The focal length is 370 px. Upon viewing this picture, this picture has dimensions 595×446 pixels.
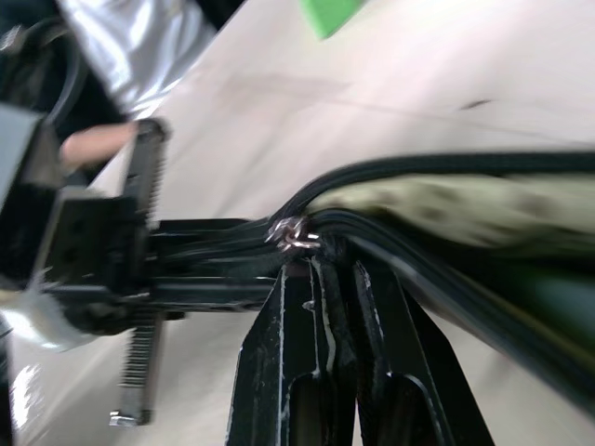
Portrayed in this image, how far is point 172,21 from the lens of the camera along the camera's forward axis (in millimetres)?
809

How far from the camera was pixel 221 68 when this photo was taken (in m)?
0.458

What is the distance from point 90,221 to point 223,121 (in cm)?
27.2

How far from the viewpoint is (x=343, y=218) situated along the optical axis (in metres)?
0.081

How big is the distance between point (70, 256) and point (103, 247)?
0.40 inches

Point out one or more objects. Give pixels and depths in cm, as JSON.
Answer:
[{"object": "metal zipper slider", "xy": [296, 238], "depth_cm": 9.1}]

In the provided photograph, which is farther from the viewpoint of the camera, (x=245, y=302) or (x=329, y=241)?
(x=245, y=302)

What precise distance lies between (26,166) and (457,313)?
0.138m

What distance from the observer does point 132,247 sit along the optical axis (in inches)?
4.95

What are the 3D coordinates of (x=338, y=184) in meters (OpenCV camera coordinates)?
(0.010, -0.009, 0.083)

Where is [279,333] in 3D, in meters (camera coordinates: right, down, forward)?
(-0.002, 0.019, 0.063)

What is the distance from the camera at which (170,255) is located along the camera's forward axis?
125mm

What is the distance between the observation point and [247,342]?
0.066 metres

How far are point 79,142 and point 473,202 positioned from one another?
2.866 ft

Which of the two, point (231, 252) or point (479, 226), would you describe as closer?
point (479, 226)

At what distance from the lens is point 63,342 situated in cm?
13.2

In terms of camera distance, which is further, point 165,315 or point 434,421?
point 165,315

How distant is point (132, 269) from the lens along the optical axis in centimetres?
12.4
